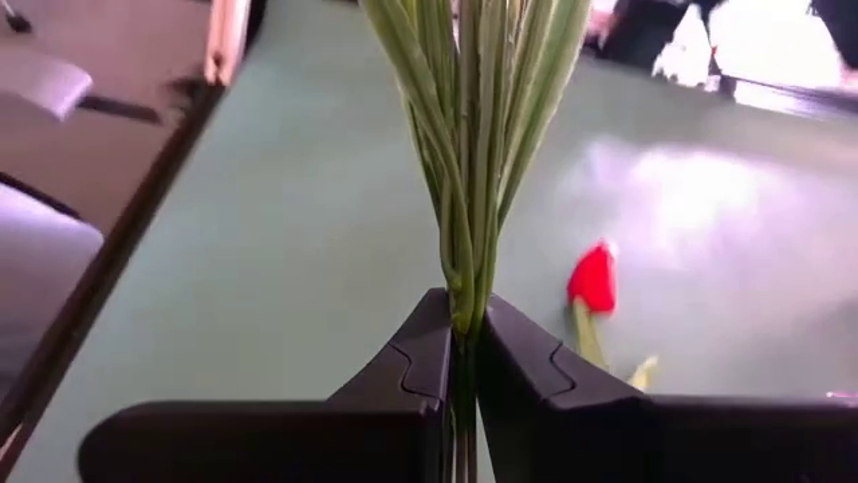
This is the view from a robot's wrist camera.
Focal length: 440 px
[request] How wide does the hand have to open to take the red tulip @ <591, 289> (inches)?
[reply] Close to 1.0 inches.
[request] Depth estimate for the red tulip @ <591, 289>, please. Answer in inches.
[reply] The depth is 10.6 inches.
